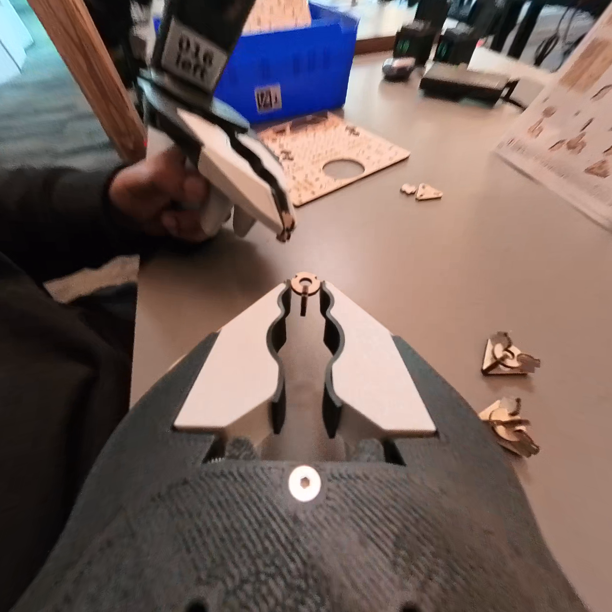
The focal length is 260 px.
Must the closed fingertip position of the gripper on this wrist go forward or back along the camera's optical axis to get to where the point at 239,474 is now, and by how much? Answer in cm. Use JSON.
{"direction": "back", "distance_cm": 10.2}

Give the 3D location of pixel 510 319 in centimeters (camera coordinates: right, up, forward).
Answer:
(15.8, -1.0, 19.8)

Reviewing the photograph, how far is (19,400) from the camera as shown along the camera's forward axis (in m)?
0.158

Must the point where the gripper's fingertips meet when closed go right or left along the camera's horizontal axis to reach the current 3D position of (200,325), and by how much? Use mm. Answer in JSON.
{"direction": "left", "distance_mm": 84}

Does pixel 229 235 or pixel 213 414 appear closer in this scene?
pixel 213 414

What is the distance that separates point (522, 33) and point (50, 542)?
2.784m

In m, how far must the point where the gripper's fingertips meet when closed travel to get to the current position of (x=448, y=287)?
0.137

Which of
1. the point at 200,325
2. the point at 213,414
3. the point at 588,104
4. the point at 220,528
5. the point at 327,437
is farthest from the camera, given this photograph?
the point at 588,104

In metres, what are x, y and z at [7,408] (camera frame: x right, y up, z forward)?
(-0.178, -0.061, 0.153)

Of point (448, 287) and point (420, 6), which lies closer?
point (448, 287)

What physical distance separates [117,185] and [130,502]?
0.794 feet

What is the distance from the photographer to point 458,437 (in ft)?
0.202

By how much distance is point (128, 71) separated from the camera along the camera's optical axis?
1587 millimetres

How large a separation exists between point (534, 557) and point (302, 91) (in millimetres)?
524

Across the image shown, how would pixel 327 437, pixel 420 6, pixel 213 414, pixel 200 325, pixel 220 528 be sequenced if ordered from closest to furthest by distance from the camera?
pixel 220 528, pixel 213 414, pixel 327 437, pixel 200 325, pixel 420 6

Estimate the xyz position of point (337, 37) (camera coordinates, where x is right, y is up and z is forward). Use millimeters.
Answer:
(44, 375, 359)

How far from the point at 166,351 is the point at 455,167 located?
382mm

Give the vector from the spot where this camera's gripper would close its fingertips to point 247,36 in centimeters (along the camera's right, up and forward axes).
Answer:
(-7.5, 33.0, 17.5)

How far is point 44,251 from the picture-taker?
0.243 metres

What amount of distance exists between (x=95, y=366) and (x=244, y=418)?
19.2 cm

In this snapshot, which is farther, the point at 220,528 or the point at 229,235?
the point at 229,235

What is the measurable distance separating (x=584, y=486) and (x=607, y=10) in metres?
0.427

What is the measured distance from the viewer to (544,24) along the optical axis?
232.2 cm

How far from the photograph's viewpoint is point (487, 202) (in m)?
0.281

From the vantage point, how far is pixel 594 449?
0.147m

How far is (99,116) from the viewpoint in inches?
55.76

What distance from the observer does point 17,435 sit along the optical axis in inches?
5.81
